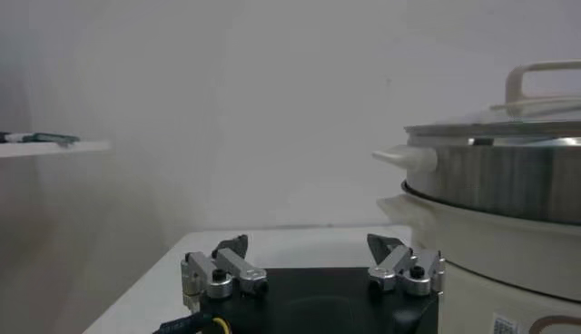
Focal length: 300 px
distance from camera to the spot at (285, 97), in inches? 25.5 in.
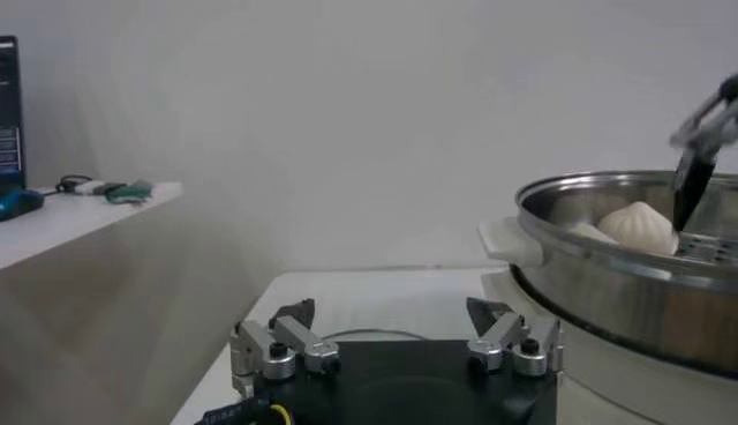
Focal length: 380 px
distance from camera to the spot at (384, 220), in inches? 28.4 in.
